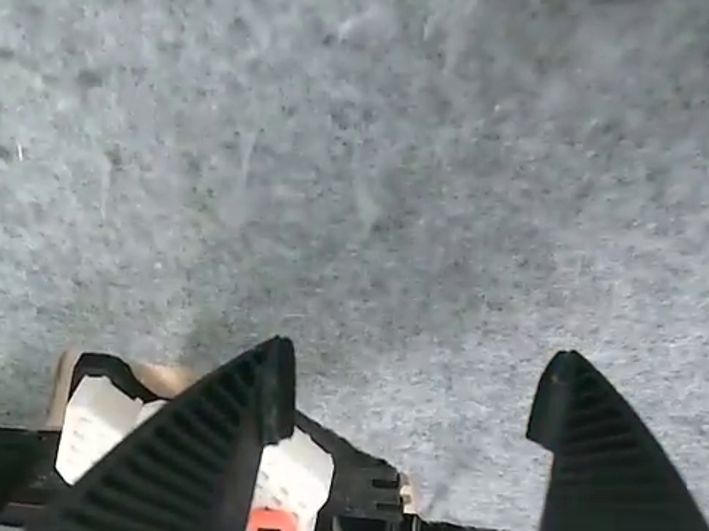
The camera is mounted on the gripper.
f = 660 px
Along the viewing direction, how far away is the surface at (369, 231) in inches?
=> Approximately 7.1 inches.
For this image, determine the depth of the surface at (128, 149). Give it in inches.
=> Approximately 7.0 inches.
distance from camera to the surface at (522, 497) in inches?
=> Approximately 9.9 inches.
What's the distance to the surface at (661, 227) from the camera position in inches?
=> Approximately 6.5 inches.
which one is more distant the surface at (256, 62) or the surface at (555, 272)
=> The surface at (555, 272).
From the camera, how far is the surface at (158, 58) in inches?
=> Approximately 6.2 inches.
